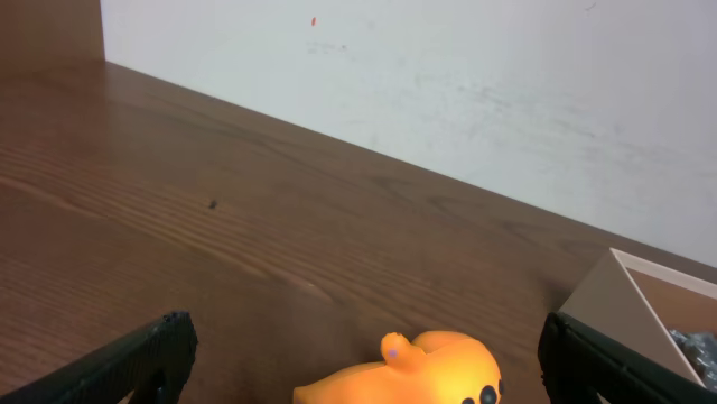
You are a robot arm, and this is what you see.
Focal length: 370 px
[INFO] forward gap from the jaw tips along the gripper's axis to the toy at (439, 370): 7.7 centimeters.
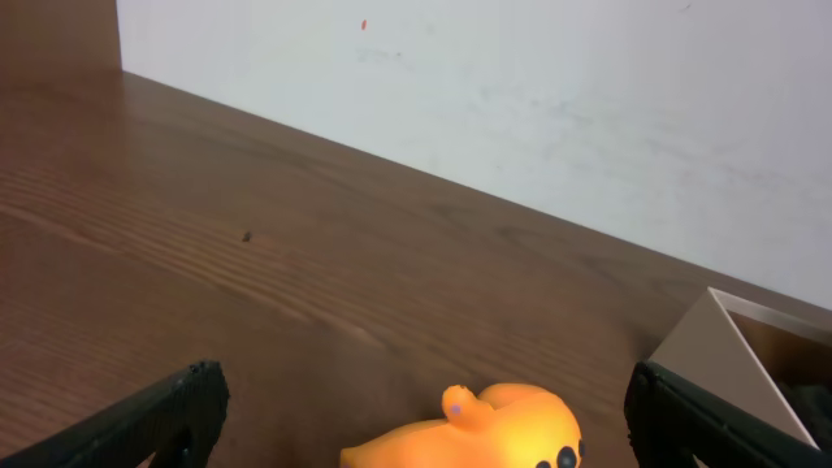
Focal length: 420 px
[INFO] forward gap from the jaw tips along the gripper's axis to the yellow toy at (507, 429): 7.5 centimeters.
